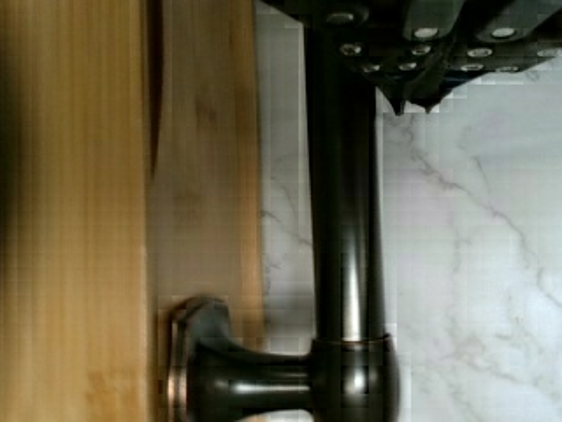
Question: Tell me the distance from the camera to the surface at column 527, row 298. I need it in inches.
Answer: 8.1

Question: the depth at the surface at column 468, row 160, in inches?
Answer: 8.3

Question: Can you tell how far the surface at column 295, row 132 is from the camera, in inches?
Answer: 8.8

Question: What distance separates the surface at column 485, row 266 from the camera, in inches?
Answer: 8.2

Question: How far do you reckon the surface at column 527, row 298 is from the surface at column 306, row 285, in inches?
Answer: 3.4

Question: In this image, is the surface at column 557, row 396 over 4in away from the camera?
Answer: yes

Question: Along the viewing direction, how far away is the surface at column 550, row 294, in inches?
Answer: 8.1

